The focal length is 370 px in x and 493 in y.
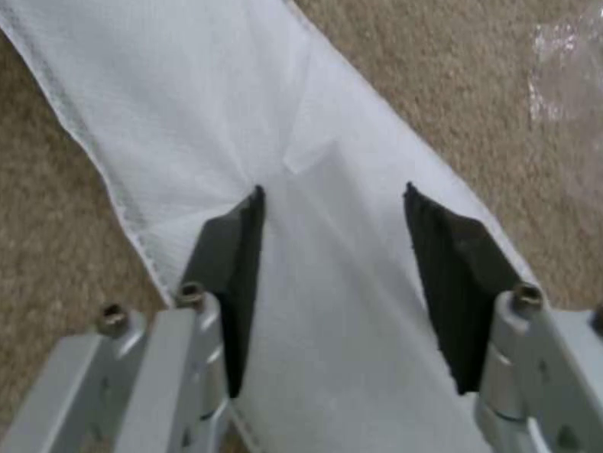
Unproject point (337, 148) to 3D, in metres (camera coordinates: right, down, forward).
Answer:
(0.015, -0.024, 0.152)

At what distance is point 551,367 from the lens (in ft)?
0.225

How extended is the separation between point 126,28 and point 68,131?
1.34 inches

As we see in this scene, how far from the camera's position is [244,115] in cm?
14.5

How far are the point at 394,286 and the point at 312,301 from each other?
0.030m

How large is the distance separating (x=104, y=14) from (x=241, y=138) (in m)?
0.059

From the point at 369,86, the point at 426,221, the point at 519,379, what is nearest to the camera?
the point at 519,379

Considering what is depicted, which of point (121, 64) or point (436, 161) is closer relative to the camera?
point (121, 64)

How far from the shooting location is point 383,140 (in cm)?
15.6

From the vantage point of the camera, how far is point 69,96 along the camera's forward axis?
0.125 metres

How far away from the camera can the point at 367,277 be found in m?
0.136

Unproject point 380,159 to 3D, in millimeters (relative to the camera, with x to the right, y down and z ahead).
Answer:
(33, -21, 154)

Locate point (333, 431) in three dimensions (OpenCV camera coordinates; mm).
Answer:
(11, 54, 133)

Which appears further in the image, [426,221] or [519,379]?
[426,221]

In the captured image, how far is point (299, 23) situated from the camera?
6.24 inches

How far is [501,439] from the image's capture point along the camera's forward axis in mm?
83

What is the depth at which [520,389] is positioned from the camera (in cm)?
7.8

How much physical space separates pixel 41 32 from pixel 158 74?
0.139 ft

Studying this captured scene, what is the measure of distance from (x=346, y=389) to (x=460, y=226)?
0.061 m

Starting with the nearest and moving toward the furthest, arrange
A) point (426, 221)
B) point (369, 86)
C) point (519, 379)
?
point (519, 379)
point (426, 221)
point (369, 86)

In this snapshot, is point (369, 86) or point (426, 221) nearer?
point (426, 221)

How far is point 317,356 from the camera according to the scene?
0.137 m

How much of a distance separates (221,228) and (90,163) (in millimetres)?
58
